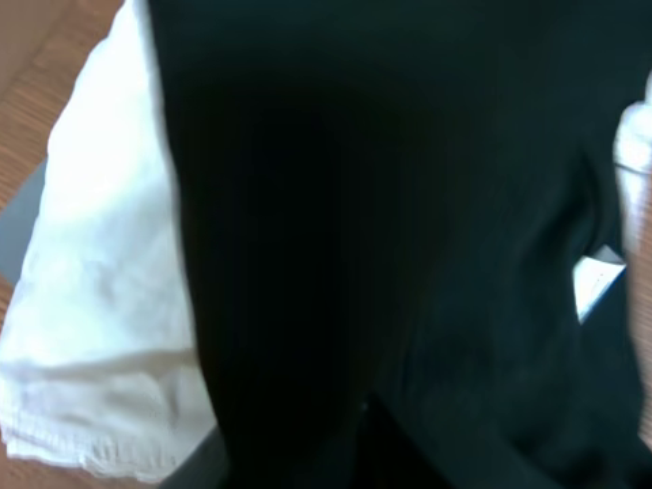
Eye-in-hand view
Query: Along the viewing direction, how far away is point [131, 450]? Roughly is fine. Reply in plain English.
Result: Seen from the camera, point [131, 450] lies at a depth of 18 centimetres.
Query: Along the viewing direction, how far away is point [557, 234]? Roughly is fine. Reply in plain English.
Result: Seen from the camera, point [557, 234] lies at a depth of 22 centimetres.
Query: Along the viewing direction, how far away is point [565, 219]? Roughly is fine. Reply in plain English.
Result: Seen from the camera, point [565, 219] lies at a depth of 22 centimetres.
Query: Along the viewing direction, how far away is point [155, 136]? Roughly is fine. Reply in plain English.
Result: Seen from the camera, point [155, 136] lies at a depth of 20 centimetres.
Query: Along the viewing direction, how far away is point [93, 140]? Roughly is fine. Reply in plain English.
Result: Seen from the camera, point [93, 140] lies at a depth of 20 centimetres.
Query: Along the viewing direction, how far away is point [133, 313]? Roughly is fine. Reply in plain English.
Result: Seen from the camera, point [133, 313] lies at a depth of 19 centimetres.
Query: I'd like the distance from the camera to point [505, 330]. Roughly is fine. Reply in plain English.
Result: The depth of point [505, 330] is 22 centimetres.
